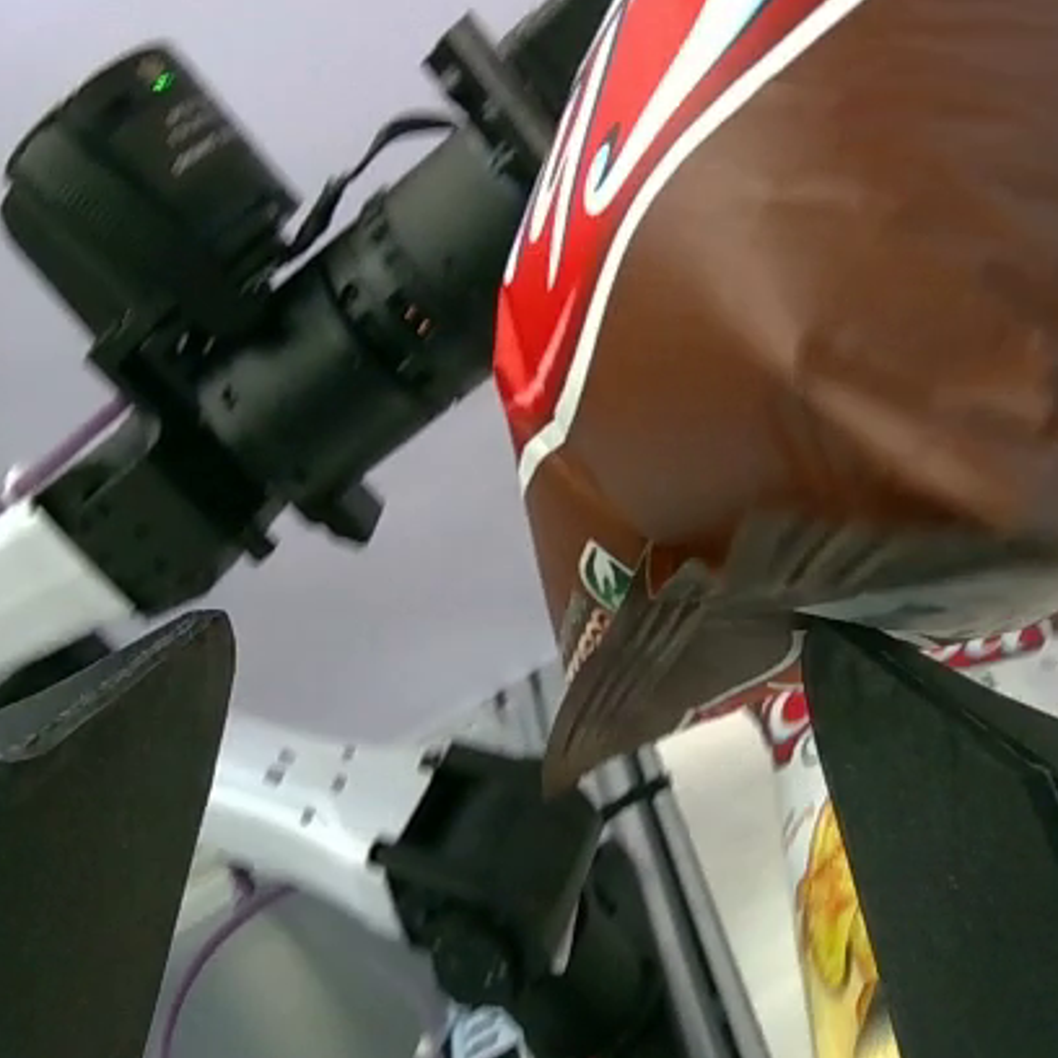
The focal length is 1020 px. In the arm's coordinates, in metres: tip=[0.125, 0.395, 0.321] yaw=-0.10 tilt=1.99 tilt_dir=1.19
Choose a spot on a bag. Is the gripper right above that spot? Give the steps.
Bag: at (924, 268)
Where the gripper would land: below the image
Error right in the image ~ 0.063 m
Error up in the image ~ -0.040 m, after correcting for the viewing angle (in raw pixels, the point is above the landing spot)
Image right, in the arm's axes = (cos(yaw), sin(yaw)) = (cos(-0.10), sin(-0.10)) = (0.995, -0.100)
Image up, in the arm's axes = (-sin(yaw), cos(yaw)) = (0.100, 0.995)
Move = error right * image right + error up * image up = 0.063 * (0.995, -0.100) + (-0.040) * (0.100, 0.995) = (0.059, -0.046) m
New position = tip + move = (0.125, 0.395) + (0.059, -0.046) = (0.184, 0.349) m
Length of the move = sqrt(0.059**2 + (-0.046)**2) = 0.075 m
Lined up (within 0.02 m)? 0.075 >= 0.02, so no
